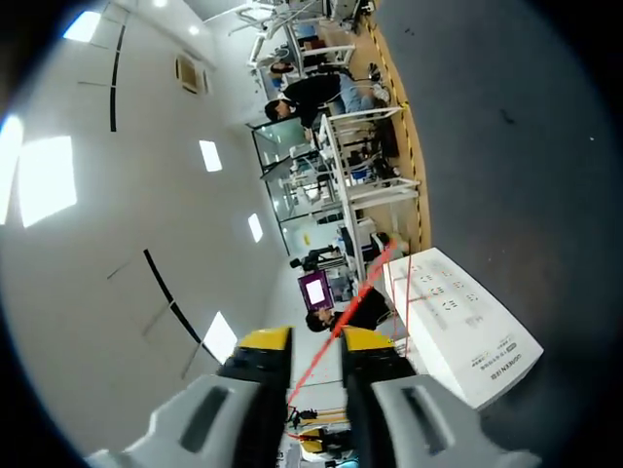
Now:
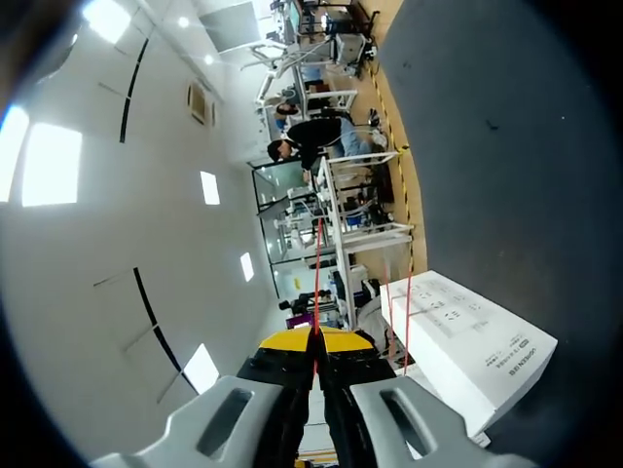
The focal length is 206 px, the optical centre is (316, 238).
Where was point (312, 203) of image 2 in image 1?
[316, 159]
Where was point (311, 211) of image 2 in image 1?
[315, 167]
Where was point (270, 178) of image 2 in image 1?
[271, 137]
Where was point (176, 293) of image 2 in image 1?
[188, 265]
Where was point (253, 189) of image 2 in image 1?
[255, 149]
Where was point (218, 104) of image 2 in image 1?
[209, 71]
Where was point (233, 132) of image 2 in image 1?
[228, 96]
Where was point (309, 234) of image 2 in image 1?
[314, 189]
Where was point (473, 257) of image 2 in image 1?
[475, 246]
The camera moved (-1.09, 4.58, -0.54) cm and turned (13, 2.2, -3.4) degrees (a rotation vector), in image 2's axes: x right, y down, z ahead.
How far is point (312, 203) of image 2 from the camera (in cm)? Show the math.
In image 1: (316, 159)
Lens distortion: small
Without the rotation = (316, 159) rotated by (-13, -2.2, 3.4) degrees = (311, 209)
Shift in y = 209 - 203 = 6 px, too small to triangulate
Depth ≈ 315.4 cm
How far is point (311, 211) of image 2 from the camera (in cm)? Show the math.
In image 1: (315, 167)
Lens distortion: small
Without the rotation = (315, 167) rotated by (-13, -2.2, 3.4) degrees = (310, 216)
Shift in y = 216 - 211 = 5 px, too small to triangulate
Depth ≈ 307.4 cm
